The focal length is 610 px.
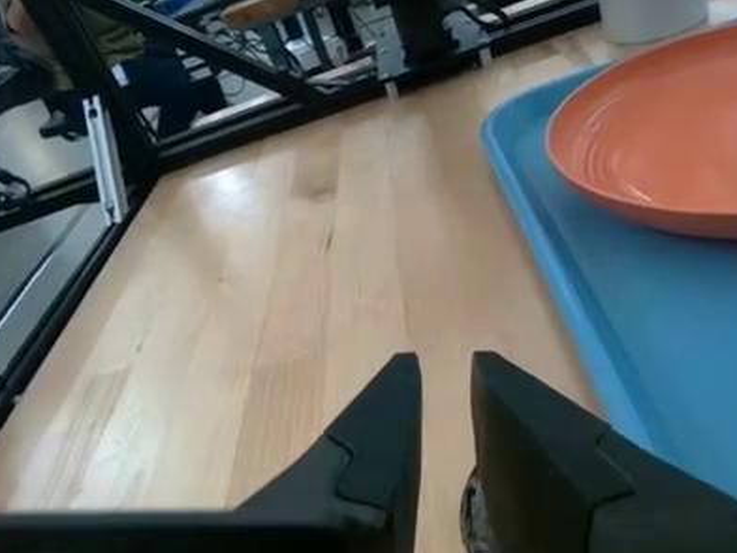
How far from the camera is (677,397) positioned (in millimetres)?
241

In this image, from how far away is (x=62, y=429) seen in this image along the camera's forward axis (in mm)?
373

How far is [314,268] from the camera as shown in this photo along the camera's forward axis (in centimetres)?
42.3

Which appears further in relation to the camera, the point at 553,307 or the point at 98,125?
the point at 98,125

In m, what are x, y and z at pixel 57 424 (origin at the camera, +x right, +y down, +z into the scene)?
(-0.190, 0.090, 0.380)

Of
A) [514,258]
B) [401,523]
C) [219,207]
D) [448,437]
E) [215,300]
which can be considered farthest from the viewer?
[219,207]

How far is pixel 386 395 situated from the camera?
8.5cm

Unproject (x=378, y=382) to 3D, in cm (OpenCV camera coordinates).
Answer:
(0.2, 1.6, 9.0)

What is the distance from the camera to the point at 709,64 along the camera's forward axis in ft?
1.373

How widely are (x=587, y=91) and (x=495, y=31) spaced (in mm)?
280

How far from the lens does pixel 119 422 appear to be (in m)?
0.360

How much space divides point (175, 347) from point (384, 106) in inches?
13.91

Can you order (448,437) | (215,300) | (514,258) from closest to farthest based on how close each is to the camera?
(448,437)
(514,258)
(215,300)

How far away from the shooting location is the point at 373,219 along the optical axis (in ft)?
1.476

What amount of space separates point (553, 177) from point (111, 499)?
0.320 meters

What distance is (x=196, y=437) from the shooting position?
0.326m

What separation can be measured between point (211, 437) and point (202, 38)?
475 millimetres

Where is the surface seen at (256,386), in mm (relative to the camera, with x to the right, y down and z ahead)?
(-62, 61, 342)

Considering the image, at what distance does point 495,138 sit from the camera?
441mm

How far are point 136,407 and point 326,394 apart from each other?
126mm

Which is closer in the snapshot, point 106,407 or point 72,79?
point 106,407

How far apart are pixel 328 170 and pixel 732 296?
365mm

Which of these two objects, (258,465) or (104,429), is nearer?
(258,465)
